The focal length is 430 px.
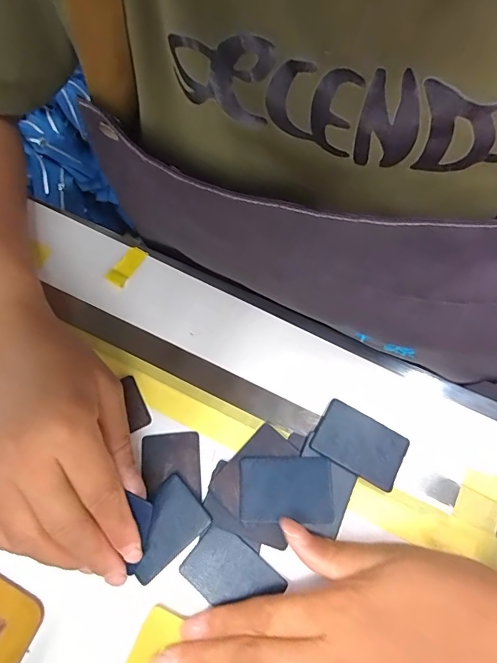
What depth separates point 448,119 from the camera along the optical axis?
16.6 centimetres

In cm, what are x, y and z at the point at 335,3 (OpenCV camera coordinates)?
(3.1, -11.8, 15.5)

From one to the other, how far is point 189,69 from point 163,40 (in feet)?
0.067

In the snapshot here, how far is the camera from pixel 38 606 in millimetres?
235

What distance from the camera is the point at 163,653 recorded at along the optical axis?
0.216 meters

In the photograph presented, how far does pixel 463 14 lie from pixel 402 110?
34 mm

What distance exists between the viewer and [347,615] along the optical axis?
19.4 cm

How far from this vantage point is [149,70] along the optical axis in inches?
7.95

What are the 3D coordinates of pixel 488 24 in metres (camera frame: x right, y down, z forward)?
(0.080, -0.102, 0.143)

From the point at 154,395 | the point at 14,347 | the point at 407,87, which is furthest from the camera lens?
the point at 154,395

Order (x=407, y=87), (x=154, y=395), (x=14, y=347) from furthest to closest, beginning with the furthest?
(x=154, y=395) > (x=14, y=347) > (x=407, y=87)

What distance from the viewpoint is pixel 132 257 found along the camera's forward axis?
0.306 meters

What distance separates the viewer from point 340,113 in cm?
18.1

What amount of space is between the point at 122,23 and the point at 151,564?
0.275 m

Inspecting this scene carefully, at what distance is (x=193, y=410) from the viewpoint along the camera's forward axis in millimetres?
271

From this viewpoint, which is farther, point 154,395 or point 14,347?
point 154,395

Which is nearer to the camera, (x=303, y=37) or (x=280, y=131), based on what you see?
(x=303, y=37)

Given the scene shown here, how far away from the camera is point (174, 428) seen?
0.267m

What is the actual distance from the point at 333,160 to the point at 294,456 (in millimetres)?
164

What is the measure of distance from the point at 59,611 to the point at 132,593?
1.59 inches

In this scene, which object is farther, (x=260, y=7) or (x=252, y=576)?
(x=252, y=576)

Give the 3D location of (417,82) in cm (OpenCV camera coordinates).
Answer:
(6.4, -9.5, 16.3)

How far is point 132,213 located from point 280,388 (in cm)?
15.4
